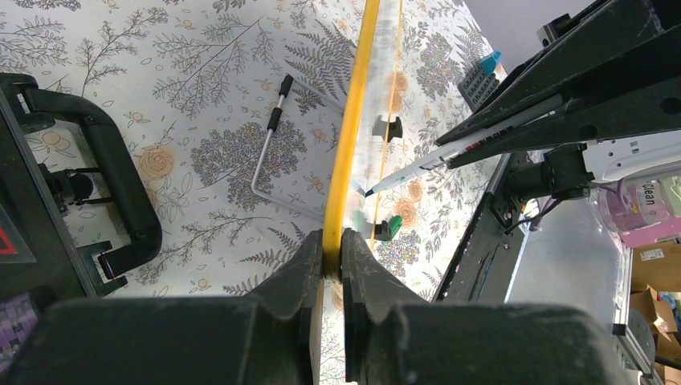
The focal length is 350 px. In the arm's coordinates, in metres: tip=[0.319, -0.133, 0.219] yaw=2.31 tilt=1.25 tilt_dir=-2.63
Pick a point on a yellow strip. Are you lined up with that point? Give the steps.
Yellow strip: pixel (334, 214)
Where the gripper would land if lowered straight down: (211, 273)
Gap right in the image ≈ -0.017 m (as if seen from straight overhead; perspective puts the point's pixel right of the landing spot)
Gap up in the image ≈ 0.003 m
Image right, in the arm's axes = (cos(yaw), sin(yaw)) = (cos(2.31), sin(2.31)) = (-0.674, 0.739)
Image up, in the arm's axes = (-sin(yaw), cos(yaw)) = (-0.739, -0.674)
Move = gap right × image right + gap up × image up = -0.017 × (-0.674, 0.739) + 0.003 × (-0.739, -0.674) = (0.009, -0.015) m
Goal = tip + move = (0.319, -0.133) + (0.009, -0.015) = (0.328, -0.148) m
Length of the move = √(0.009² + (-0.015)²) = 0.017 m
Lined up (within 0.02 m)? 0.017 < 0.02, so yes
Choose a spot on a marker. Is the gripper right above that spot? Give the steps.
Marker: pixel (426, 164)
Where the gripper would land if lowered straight down: (211, 273)
Gap right in the image ≈ 0.072 m
Gap up in the image ≈ 0.056 m
Image right, in the arm's axes = (cos(yaw), sin(yaw)) = (cos(2.31), sin(2.31)) = (-0.674, 0.739)
Image up, in the arm's axes = (-sin(yaw), cos(yaw)) = (-0.739, -0.674)
Move = gap right × image right + gap up × image up = 0.072 × (-0.674, 0.739) + 0.056 × (-0.739, -0.674) = (-0.090, 0.015) m
Goal = tip + move = (0.319, -0.133) + (-0.090, 0.015) = (0.229, -0.118) m
Length of the move = √((-0.090)² + 0.015²) = 0.091 m
Lined up (within 0.02 m)? 0.091 ≥ 0.02, so no
